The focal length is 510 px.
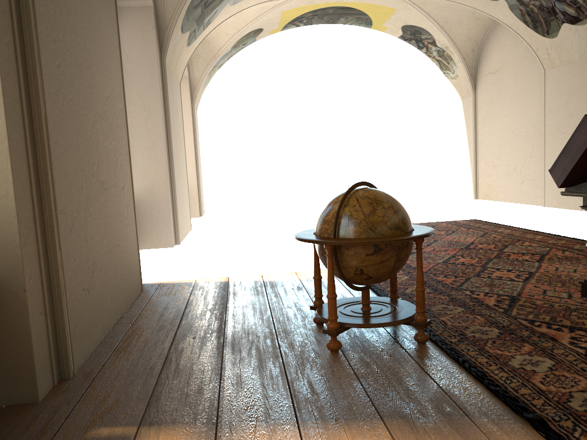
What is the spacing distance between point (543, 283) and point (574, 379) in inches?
117

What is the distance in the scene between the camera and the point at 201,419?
10.8ft

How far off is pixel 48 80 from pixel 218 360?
8.79 feet

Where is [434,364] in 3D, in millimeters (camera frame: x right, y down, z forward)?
(1109, 1056, 4006)

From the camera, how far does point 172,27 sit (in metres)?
11.2

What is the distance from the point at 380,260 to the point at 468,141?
60.4ft

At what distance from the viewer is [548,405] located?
10.4 ft

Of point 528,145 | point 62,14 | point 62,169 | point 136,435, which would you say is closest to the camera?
point 136,435

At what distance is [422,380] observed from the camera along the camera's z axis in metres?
3.71

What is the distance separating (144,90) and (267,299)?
674cm

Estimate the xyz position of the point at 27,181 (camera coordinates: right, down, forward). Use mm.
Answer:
(-1965, -356, 3751)

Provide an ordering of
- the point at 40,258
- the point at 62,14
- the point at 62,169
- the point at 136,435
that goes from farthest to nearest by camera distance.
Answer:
the point at 62,14
the point at 62,169
the point at 40,258
the point at 136,435

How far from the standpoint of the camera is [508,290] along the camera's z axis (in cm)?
603

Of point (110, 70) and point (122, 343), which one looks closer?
point (122, 343)

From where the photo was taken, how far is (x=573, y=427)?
2920 millimetres

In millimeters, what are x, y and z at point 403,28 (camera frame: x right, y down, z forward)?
(4359, -7995, 20182)

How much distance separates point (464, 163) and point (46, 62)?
1983cm

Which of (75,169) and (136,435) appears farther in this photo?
(75,169)

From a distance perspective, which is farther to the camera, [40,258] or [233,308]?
[233,308]

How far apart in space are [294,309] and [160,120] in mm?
6930

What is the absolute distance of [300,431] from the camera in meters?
3.10

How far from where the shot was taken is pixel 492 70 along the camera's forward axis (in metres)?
19.0

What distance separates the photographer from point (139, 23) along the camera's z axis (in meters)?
10.9
